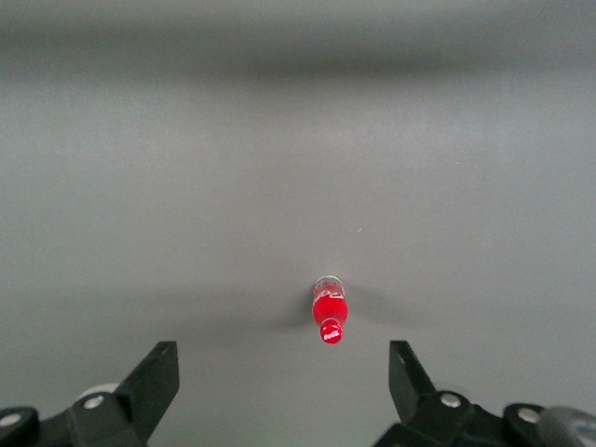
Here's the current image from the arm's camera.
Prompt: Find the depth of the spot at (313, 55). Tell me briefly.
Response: I'd estimate 58.6 cm.

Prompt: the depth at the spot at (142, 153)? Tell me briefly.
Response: 61.2 cm or so.

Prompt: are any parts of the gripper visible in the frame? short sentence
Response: Yes, its black fingers show at the bottom left and right.

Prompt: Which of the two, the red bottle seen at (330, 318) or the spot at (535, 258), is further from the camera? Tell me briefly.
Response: That's the spot at (535, 258).

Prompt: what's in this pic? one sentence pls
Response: A small red bottle-shaped object with white markings lies on a plain grey surface, with black gripper fingers visible at the bottom corners.

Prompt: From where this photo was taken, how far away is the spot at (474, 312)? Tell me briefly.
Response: The depth is 63.9 cm.

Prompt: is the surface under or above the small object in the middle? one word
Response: Under

